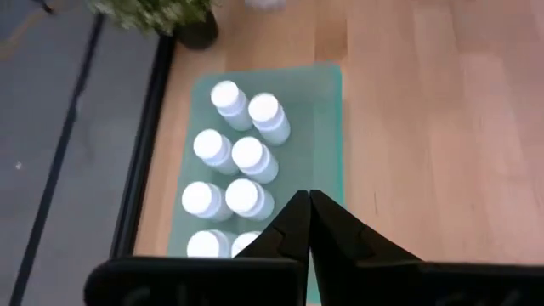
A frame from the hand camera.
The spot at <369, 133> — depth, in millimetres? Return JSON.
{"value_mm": 354}

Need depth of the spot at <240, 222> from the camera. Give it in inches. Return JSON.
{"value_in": 13.5}

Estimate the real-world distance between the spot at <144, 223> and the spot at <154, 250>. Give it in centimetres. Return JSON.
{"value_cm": 4.0}

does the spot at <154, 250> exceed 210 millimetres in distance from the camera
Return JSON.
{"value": true}

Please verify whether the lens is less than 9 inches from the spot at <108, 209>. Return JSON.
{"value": false}

